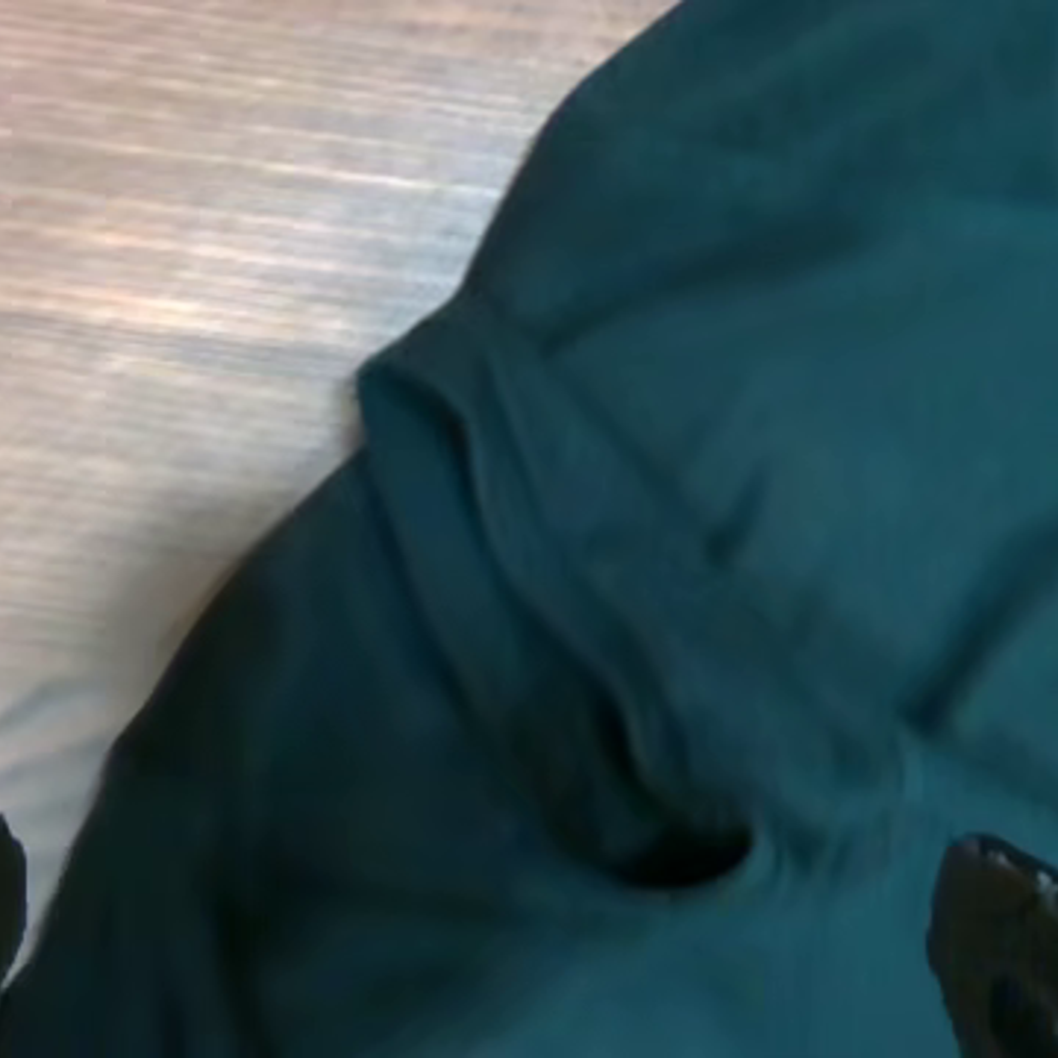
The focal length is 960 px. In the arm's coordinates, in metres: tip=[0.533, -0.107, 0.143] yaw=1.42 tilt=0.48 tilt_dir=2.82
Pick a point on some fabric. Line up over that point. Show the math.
Fabric: at (856, 539)
Where the gripper would land: (429, 678)
Gap right in the image ≈ 0.111 m
Gap up in the image ≈ 0.035 m
Image right, in the arm's axes = (cos(yaw), sin(yaw)) = (cos(1.42), sin(1.42)) = (0.150, 0.989)
Image up, in the arm's axes = (-sin(yaw), cos(yaw)) = (-0.989, 0.150)
Move = gap right × image right + gap up × image up = 0.111 × (0.150, 0.989) + 0.035 × (-0.989, 0.150) = (-0.018, 0.115) m
Goal = tip + move = (0.533, -0.107) + (-0.018, 0.115) = (0.515, 0.008) m
Distance to move = √((-0.018)² + 0.115²) = 0.116 m
Already lined up (within 0.02 m)? 0.116 ≥ 0.02, so no
